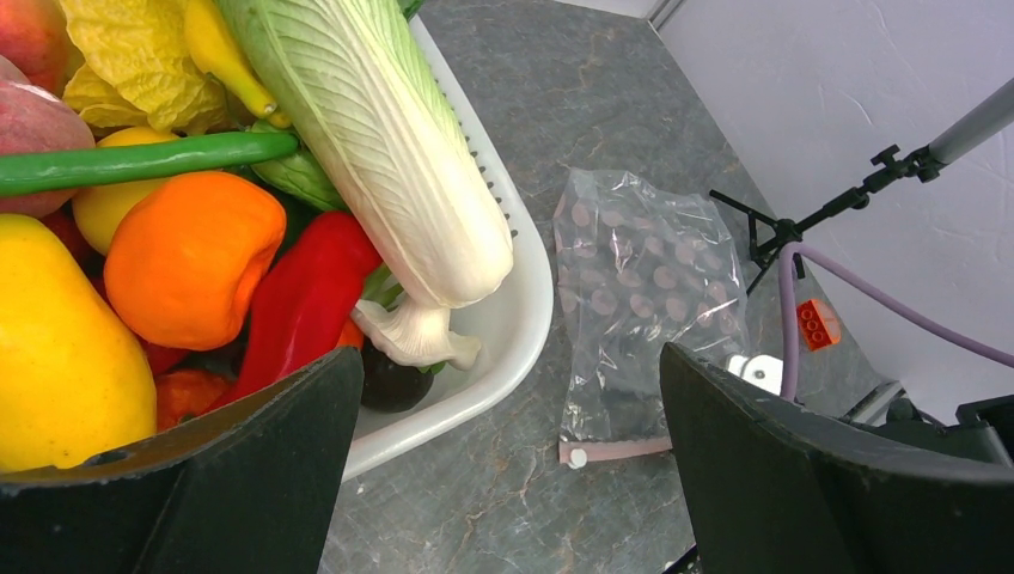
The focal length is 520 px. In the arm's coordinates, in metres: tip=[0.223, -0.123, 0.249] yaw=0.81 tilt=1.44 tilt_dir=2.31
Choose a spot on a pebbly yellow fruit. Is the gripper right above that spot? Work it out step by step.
Pebbly yellow fruit: pixel (75, 373)
Where the gripper would land: (401, 439)
Error right in the image ≈ -0.125 m
Error up in the image ≈ 0.012 m
Image right, in the arm's axes = (cos(yaw), sin(yaw)) = (cos(0.81), sin(0.81)) = (0.689, 0.724)
Image up, in the arm's axes = (-sin(yaw), cos(yaw)) = (-0.724, 0.689)
Move = error right · image right + error up · image up = -0.125 · (0.689, 0.724) + 0.012 · (-0.724, 0.689) = (-0.095, -0.082) m
New position = tip + move = (0.223, -0.123) + (-0.095, -0.082) = (0.128, -0.205) m
Distance to move = √((-0.095)² + (-0.082)²) = 0.125 m
Lined up (within 0.02 m)? 0.125 ≥ 0.02, so no
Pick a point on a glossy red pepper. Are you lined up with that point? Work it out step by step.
Glossy red pepper: pixel (307, 292)
Where the gripper would land: (401, 439)
Error right in the image ≈ -0.051 m
Error up in the image ≈ 0.072 m
Image right, in the arm's axes = (cos(yaw), sin(yaw)) = (cos(0.81), sin(0.81)) = (0.689, 0.724)
Image up, in the arm's axes = (-sin(yaw), cos(yaw)) = (-0.724, 0.689)
Move = error right · image right + error up · image up = -0.051 · (0.689, 0.724) + 0.072 · (-0.724, 0.689) = (-0.087, 0.013) m
New position = tip + move = (0.223, -0.123) + (-0.087, 0.013) = (0.136, -0.110) m
Distance to move = √((-0.087)² + 0.013²) = 0.088 m
Lined up (within 0.02 m)? 0.088 ≥ 0.02, so no
